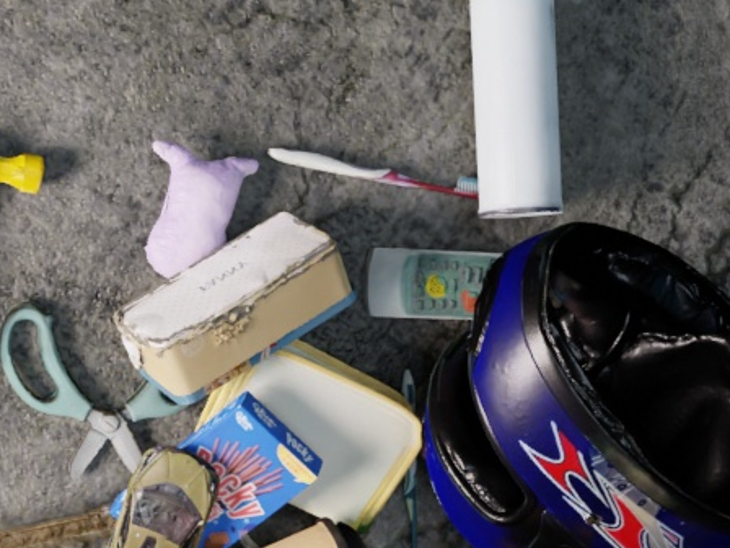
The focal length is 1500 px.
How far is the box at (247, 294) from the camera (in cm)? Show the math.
Edges: (135, 365), (336, 244)
Physical span parallel to the image plane ≈ 17.8 cm
Apparent span = √((336 - 135)² + (365 - 244)²) = 235 px
Distance = focal length × physical span / apparent span = 1500 × 17.8 / 235 = 113.6 cm
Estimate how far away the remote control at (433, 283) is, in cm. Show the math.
Edges: (367, 279), (482, 286)
Physical span parallel to the image plane ≈ 9.3 cm
Apparent span = √((482 - 367)² + (286 - 279)²) = 115 px
Distance = focal length × physical span / apparent span = 1500 × 9.3 / 115 = 121.3 cm
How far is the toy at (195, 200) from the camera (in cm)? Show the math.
Edges: (170, 141), (170, 277)
Physical span parallel to the image plane ≈ 10.5 cm
Apparent span = 277 - 141 = 136 px
Distance = focal length × physical span / apparent span = 1500 × 10.5 / 136 = 115.8 cm
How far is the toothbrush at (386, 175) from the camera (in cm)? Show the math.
Edges: (269, 156), (477, 189)
Physical span parallel to the image plane ≈ 16.7 cm
Apparent span = √((477 - 269)² + (189 - 156)²) = 211 px
Distance = focal length × physical span / apparent span = 1500 × 16.7 / 211 = 118.7 cm
